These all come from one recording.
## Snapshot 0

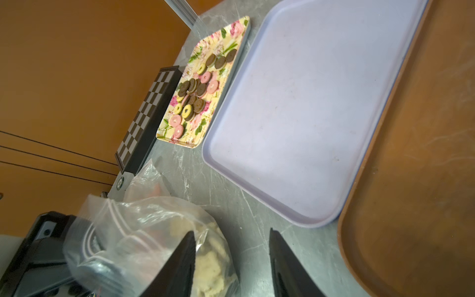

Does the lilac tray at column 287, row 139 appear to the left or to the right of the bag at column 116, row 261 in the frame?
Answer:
right
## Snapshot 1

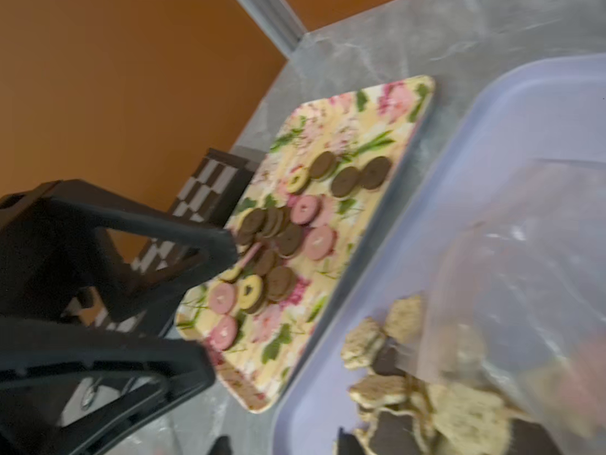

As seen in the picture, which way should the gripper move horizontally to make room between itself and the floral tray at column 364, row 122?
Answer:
left
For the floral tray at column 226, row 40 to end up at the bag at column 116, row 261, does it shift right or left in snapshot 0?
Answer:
left
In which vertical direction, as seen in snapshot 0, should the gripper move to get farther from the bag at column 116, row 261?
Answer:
up
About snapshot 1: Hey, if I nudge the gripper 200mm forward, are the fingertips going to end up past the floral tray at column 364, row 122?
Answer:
No.
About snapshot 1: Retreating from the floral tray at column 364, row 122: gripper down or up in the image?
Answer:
down
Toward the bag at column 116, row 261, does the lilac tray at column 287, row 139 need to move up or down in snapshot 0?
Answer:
down
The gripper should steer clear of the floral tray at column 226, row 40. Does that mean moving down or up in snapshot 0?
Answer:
down
